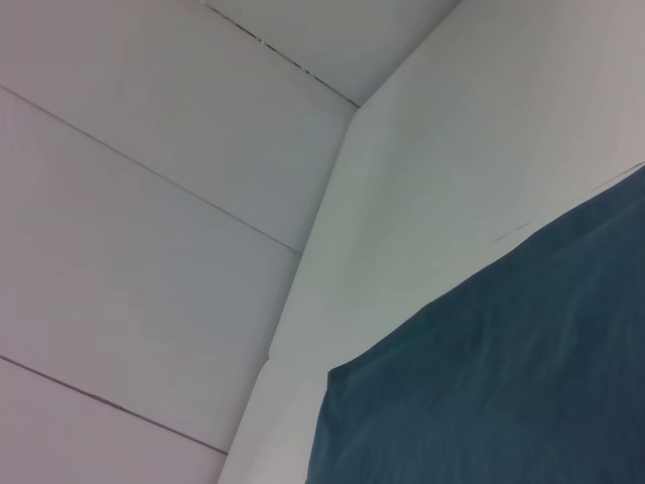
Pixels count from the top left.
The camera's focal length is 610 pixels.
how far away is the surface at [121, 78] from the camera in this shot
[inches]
44.5 inches
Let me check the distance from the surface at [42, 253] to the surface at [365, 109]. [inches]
28.1 inches
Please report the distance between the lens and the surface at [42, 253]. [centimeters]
96.2 centimeters
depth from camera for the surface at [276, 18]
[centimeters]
123.9 centimeters
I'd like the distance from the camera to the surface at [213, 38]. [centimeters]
124.7 centimeters
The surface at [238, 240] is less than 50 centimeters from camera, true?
no
